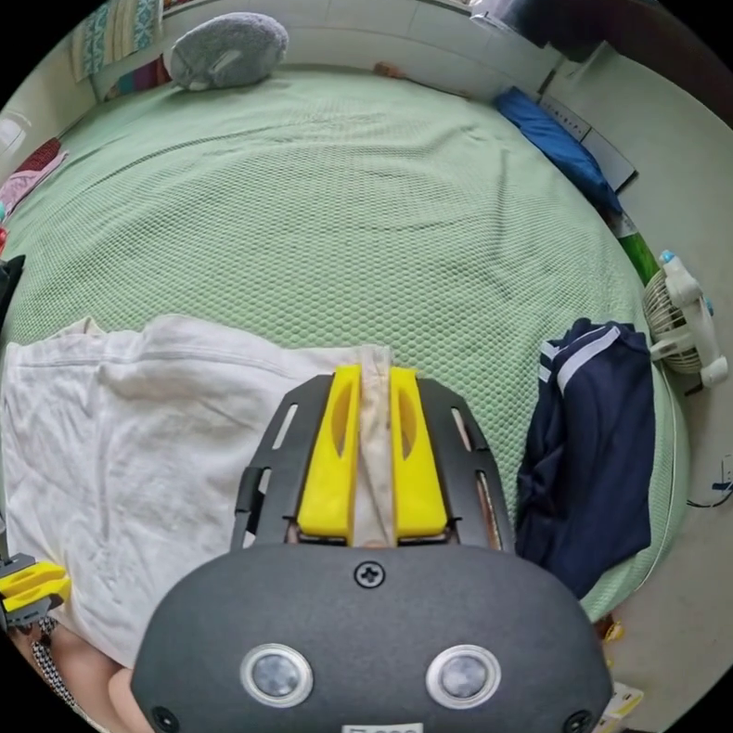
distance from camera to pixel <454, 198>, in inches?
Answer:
13.2
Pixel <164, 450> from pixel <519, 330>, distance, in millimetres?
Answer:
373
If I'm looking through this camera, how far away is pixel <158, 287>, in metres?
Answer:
0.220
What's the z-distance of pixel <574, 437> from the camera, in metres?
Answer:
0.173
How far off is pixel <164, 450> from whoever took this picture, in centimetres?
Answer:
16.8
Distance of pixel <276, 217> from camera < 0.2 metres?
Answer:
no
